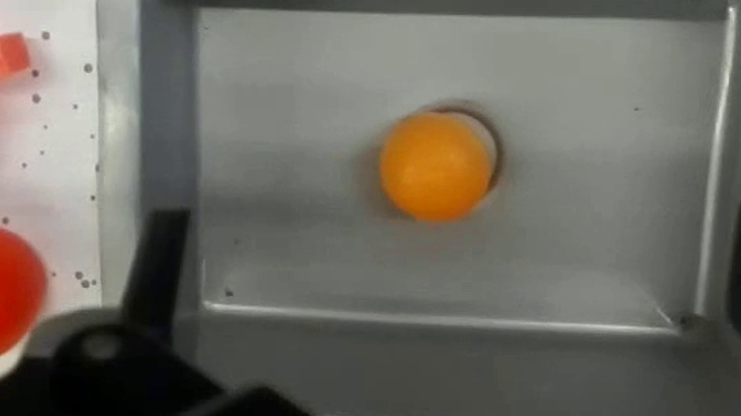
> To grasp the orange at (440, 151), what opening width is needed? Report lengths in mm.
Just about 42 mm.
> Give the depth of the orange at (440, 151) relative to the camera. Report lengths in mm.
I'd estimate 362 mm.
